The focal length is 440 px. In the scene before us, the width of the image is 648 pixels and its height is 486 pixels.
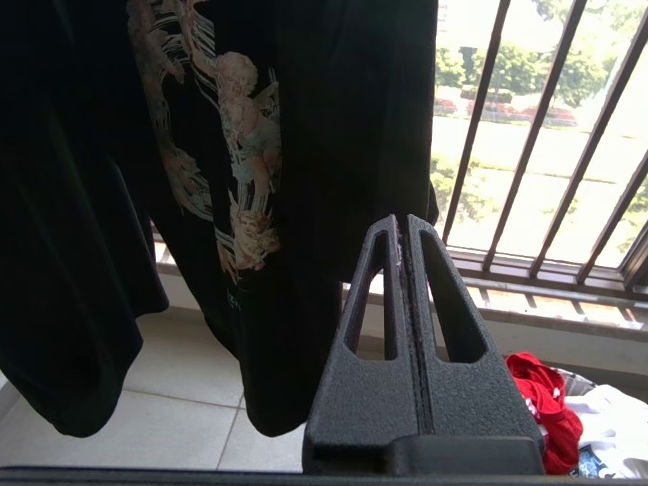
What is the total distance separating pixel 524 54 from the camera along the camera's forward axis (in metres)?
0.809

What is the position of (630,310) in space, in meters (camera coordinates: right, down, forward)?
(0.824, 0.183, 1.104)

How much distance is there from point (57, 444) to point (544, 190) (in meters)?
1.375

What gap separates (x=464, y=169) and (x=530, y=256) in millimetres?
370

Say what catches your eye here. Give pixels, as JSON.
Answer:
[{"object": "black printed T-shirt", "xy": [233, 148]}]

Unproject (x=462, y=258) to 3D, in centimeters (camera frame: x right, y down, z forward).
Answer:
(37.7, 4.1, 116.1)

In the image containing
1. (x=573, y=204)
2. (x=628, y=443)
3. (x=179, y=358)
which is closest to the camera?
(x=628, y=443)

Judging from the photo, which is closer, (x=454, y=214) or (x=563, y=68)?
(x=563, y=68)

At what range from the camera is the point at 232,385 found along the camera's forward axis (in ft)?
4.168

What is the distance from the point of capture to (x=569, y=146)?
0.916 meters

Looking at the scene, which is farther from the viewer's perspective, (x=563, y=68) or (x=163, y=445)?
(x=163, y=445)

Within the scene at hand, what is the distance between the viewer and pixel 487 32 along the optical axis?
798 mm

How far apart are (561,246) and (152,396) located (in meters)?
1.198

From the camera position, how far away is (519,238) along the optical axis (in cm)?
112.4

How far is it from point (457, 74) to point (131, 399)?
1.172 m

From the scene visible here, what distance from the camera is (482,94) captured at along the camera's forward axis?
0.864m

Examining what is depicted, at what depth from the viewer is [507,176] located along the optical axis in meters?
0.998

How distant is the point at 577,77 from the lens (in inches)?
32.17
